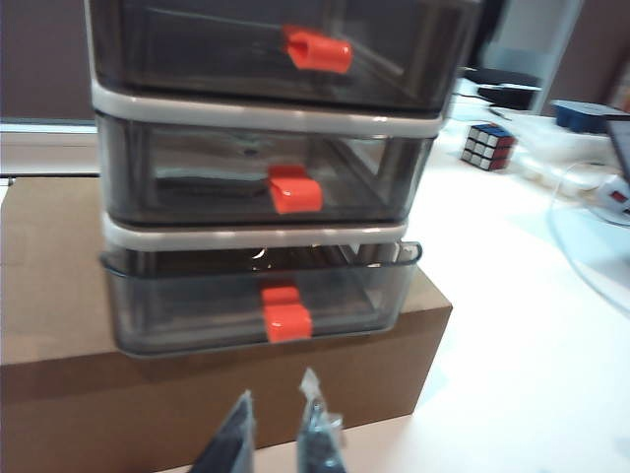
Prompt: Relative to my fingertips, how far to the side is the drawer seen at (175, 301)?
(A) 5.4 centimetres right (B) 5.4 centimetres left
Response: B

Prompt: Advance the TCP 4 centimetres along its approach direction: would it remain short of the drawer seen at (175, 301)?
(A) Yes (B) No
Response: A

